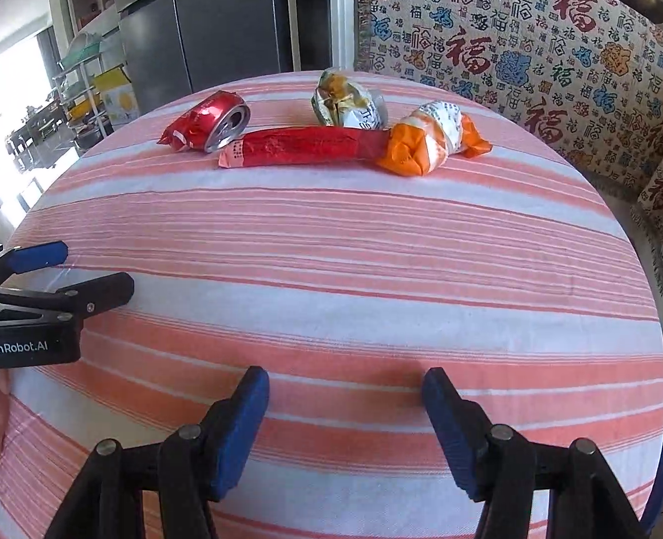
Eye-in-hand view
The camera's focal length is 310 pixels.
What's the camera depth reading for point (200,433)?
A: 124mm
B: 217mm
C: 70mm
C
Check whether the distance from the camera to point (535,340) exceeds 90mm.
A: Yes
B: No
A
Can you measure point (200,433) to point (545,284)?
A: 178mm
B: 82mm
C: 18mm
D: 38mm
A
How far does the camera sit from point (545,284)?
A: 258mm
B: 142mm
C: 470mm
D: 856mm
B
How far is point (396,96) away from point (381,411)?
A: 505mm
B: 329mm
B
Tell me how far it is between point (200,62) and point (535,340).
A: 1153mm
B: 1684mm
A
